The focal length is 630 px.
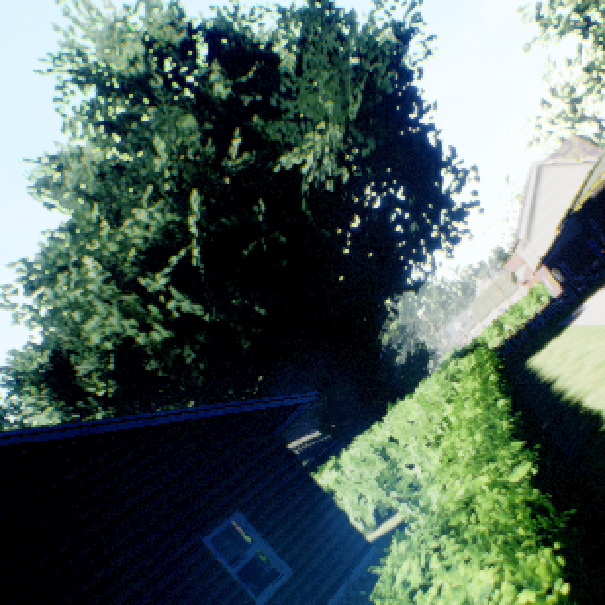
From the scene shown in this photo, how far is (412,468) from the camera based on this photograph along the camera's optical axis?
72.9 feet

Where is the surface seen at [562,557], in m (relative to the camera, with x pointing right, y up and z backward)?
(1.51, -1.48, -3.29)

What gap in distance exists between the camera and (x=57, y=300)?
26282 millimetres

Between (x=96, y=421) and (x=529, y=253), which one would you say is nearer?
(x=96, y=421)

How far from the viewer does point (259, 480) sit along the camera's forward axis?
12509mm

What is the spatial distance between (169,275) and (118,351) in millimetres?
5338

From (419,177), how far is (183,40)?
12.9 meters

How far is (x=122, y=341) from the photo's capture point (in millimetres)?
30491

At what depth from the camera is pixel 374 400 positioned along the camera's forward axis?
3487 cm

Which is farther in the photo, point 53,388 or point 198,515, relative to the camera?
point 53,388

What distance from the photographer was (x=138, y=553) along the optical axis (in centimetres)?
1024

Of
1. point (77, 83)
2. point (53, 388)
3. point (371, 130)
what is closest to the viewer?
point (371, 130)

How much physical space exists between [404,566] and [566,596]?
1838mm

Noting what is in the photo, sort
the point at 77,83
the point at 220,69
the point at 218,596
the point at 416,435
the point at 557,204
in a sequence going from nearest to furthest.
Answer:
the point at 218,596
the point at 416,435
the point at 220,69
the point at 77,83
the point at 557,204

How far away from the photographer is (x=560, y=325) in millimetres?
35030

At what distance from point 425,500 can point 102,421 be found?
6514 millimetres

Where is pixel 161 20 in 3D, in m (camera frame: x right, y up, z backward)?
(-6.18, 12.77, -33.59)

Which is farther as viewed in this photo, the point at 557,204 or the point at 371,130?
the point at 557,204

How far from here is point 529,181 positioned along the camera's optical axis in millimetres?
58123

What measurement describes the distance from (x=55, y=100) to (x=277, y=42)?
12.0m

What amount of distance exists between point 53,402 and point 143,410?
5.44 metres

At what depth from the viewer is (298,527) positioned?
12.2m

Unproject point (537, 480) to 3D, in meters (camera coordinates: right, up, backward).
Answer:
(2.22, -1.68, -5.50)
